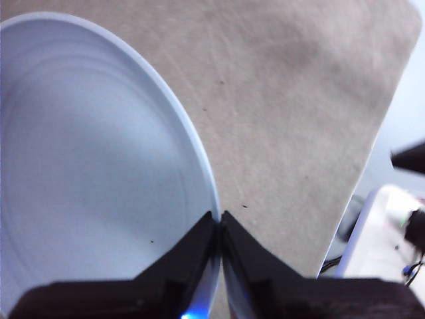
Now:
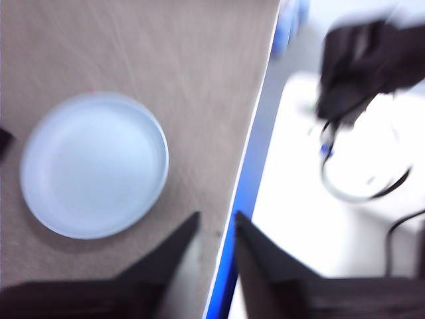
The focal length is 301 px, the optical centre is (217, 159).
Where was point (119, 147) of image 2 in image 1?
hidden
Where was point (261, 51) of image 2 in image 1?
[366, 145]
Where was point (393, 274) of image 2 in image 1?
out of view
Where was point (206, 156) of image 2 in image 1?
[292, 242]
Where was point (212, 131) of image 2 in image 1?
[303, 216]
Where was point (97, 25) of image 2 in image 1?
[210, 54]
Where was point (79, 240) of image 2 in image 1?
hidden
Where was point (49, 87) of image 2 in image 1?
hidden
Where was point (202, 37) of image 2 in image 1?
[313, 108]
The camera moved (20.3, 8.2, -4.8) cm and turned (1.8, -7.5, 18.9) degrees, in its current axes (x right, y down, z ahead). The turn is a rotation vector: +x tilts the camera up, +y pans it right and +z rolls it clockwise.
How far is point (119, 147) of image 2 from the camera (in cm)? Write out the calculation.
Match in image 1: hidden, so can't triangulate
Depth by eye: about 43.8 cm
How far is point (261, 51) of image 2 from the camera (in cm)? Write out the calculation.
Match in image 1: (366, 145)
Lens distortion: small
Corrected for the turn = (366, 145) rotated by (-1.8, 7.5, -18.9) degrees = (405, 96)
Shift in x = 405 - 261 = 144 px
Pixels from centre = 405 - 217 = 188 px
Depth = (focal length * move right - pixels from centre * move ahead) / shift = (301 * 20.3 - 188 * (-4.8)) / 144 = (6110.3 - (-902.4)) / 144 = 7012.7 / 144 = 48.7 cm
